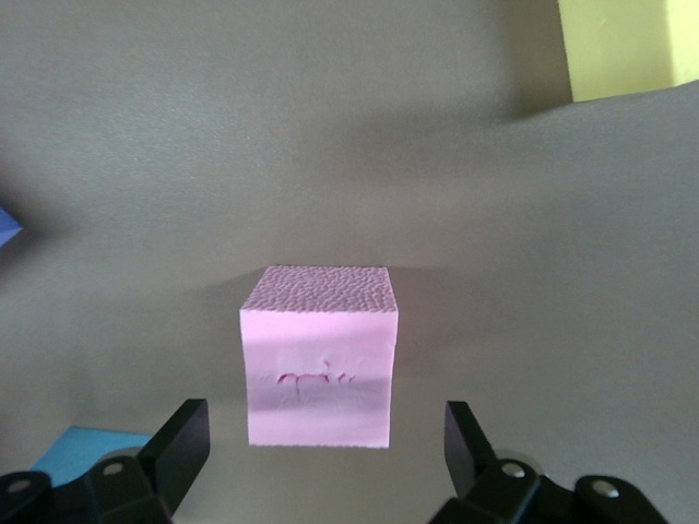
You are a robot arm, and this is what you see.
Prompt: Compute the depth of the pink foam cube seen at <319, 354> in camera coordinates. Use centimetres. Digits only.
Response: 17

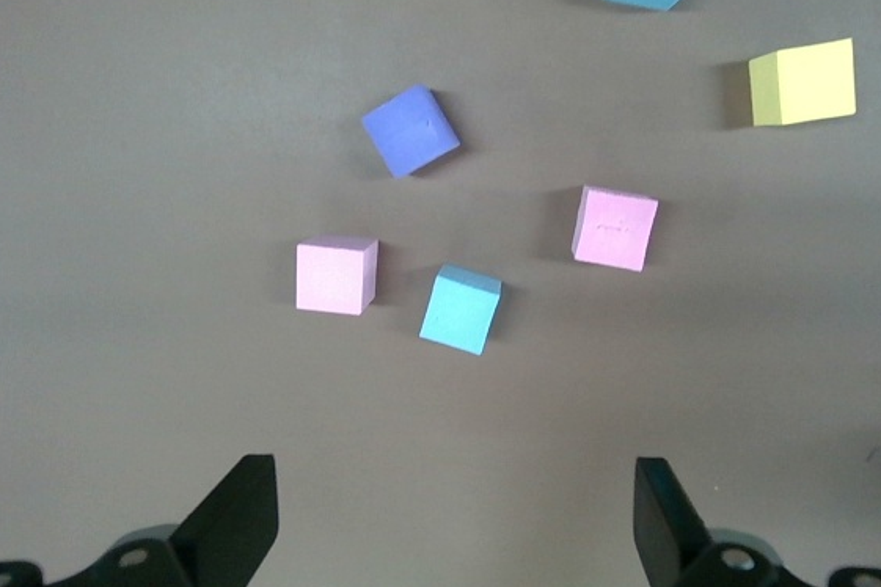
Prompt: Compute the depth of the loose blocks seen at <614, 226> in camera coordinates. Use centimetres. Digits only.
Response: 53

